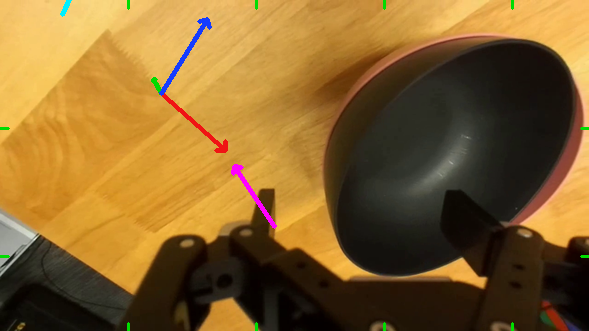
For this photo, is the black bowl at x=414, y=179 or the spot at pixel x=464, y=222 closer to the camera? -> I'd say the spot at pixel x=464, y=222.
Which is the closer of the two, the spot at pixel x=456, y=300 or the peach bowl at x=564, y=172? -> Closer: the spot at pixel x=456, y=300
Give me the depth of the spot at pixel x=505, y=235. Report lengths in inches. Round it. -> Roughly 5 inches from the viewpoint.
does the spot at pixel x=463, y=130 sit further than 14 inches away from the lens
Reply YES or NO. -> NO.
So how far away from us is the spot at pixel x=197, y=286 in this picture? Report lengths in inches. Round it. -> The camera is 4 inches from the spot at pixel x=197, y=286.
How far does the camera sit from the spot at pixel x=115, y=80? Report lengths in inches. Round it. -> It's roughly 11 inches from the lens.
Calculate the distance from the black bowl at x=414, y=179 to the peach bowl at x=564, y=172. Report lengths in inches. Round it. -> About 4 inches.
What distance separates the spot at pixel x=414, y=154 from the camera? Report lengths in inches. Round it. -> Depth: 12 inches.
